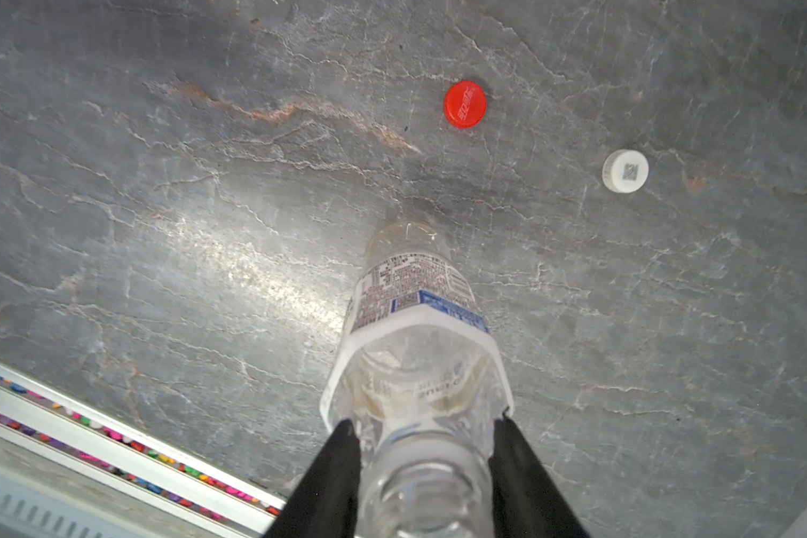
If the red cap @ <464, 99> shifted slightly left in the frame, would the horizontal distance between the red cap @ <464, 99> and the white cap @ <624, 173> shrink?
no
Suppose the white cap @ <624, 173> gets towed away from the red cap @ <464, 99>. Which side of the white cap @ <624, 173> is at the back, left or right?
left
